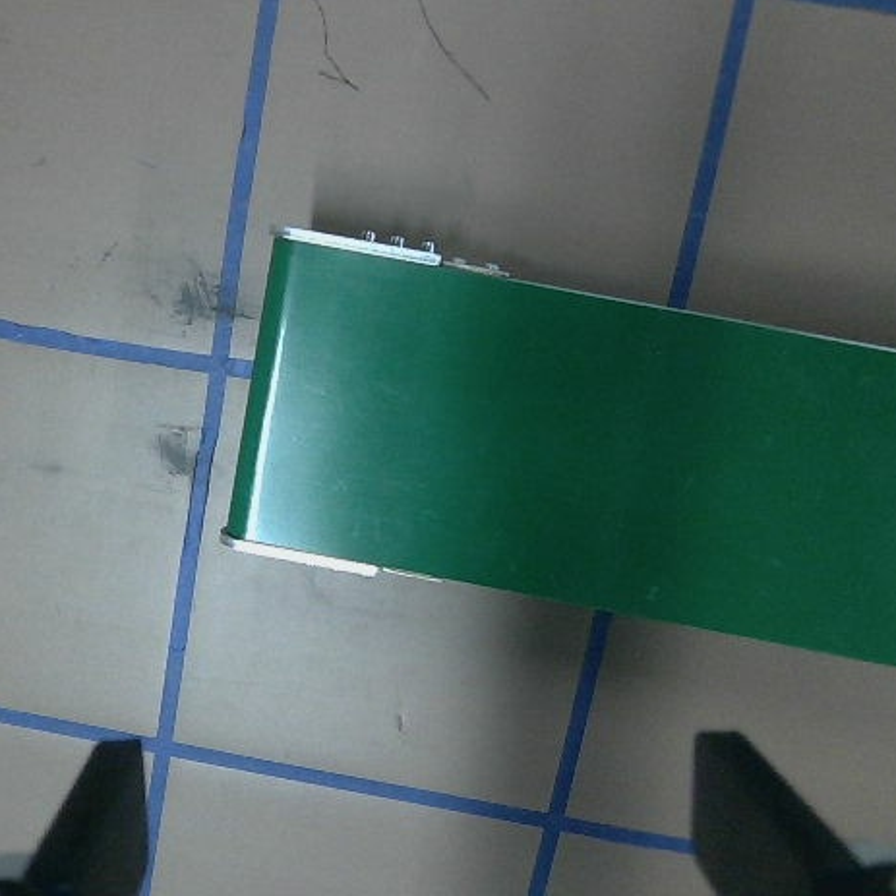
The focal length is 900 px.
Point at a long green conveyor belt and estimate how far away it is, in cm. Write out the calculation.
Location: (591, 461)
Edges: (587, 606), (643, 306)
Size in pixels = √((643 − 587)² + (606 − 306)²) = 305 px
True size ≈ 14.6 cm
Depth = focal length × true size / size in pixels = 900 × 14.6 / 305 = 43.1 cm
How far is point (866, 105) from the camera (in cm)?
45.8
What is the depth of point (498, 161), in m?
0.475
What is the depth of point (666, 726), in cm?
51.9
